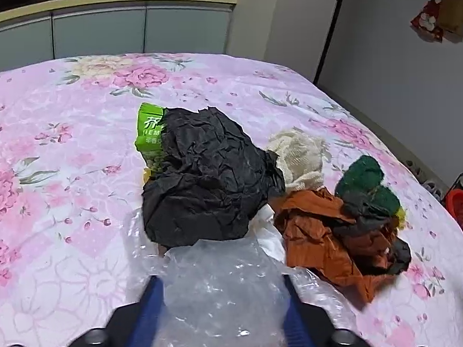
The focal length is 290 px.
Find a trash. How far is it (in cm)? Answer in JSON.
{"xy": [213, 181], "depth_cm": 12.0}
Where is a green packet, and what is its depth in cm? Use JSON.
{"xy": [149, 114], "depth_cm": 17.0}
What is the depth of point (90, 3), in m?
0.745
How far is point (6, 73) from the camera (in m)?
0.315
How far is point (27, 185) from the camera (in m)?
0.195
